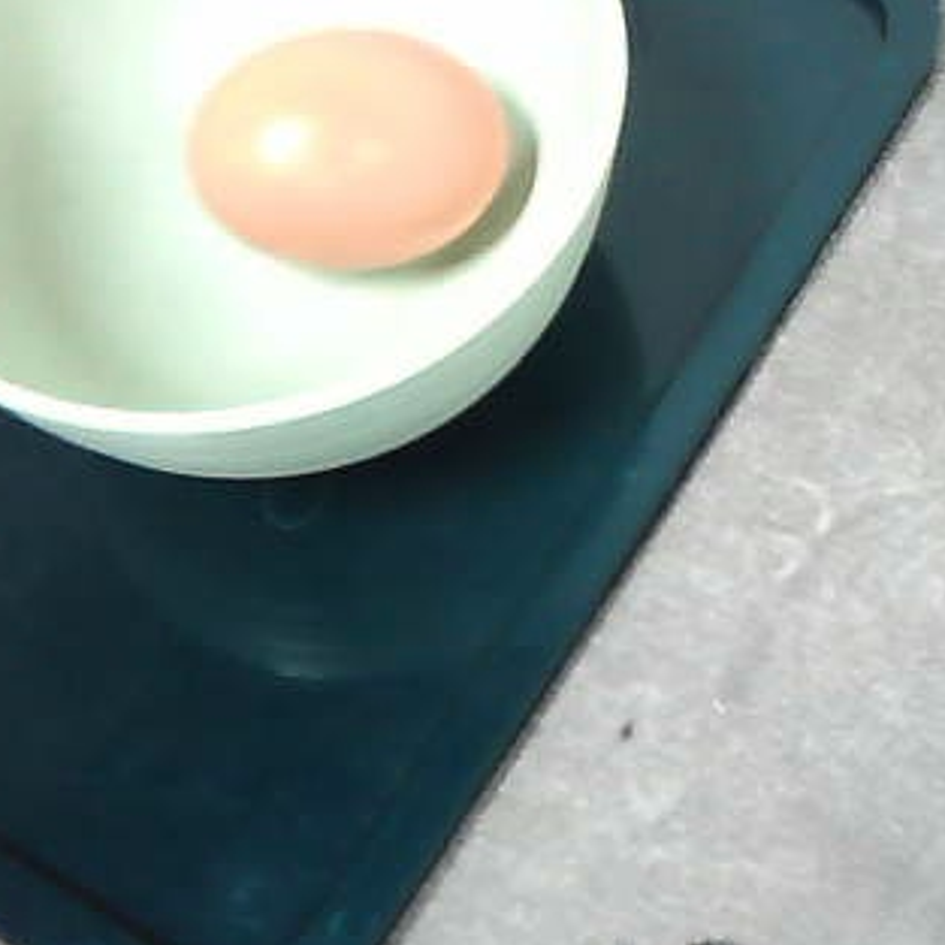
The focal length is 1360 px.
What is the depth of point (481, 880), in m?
0.245
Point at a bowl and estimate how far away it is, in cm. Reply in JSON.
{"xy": [16, 218], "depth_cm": 26.0}
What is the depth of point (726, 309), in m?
0.275
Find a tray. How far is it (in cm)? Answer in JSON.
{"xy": [164, 723], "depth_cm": 25.2}
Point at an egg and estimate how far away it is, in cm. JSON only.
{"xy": [351, 149], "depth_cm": 24.5}
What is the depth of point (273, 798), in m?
0.247
